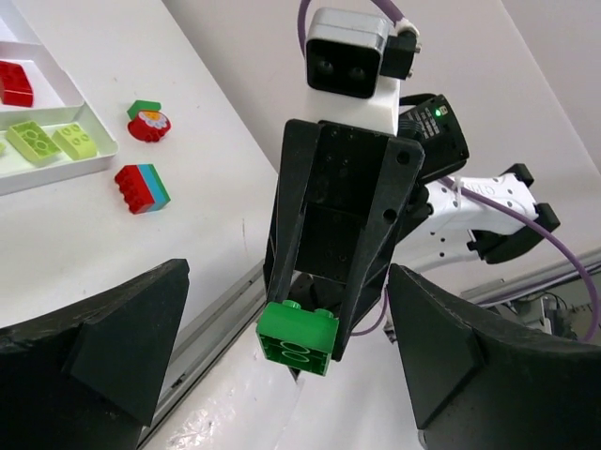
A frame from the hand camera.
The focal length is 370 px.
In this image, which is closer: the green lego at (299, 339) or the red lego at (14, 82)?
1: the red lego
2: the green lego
2
